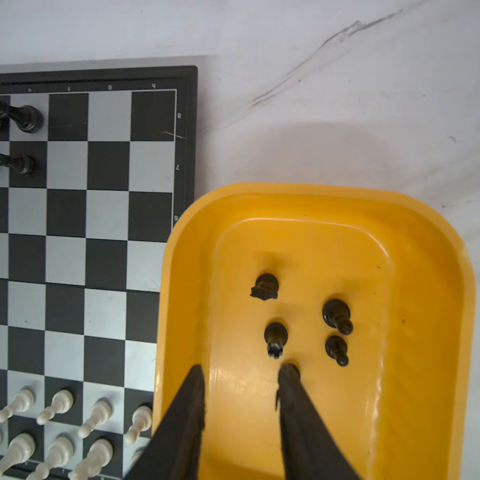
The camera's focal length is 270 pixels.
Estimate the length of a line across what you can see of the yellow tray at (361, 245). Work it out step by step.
Actual size ≈ 16.2 cm
Edges: (158, 327), (470, 344)
Size in the image = √((470 − 158)² + (344 − 327)²) = 312 px
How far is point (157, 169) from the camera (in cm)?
20.2
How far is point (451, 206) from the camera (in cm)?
19.1
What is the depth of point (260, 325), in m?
0.209
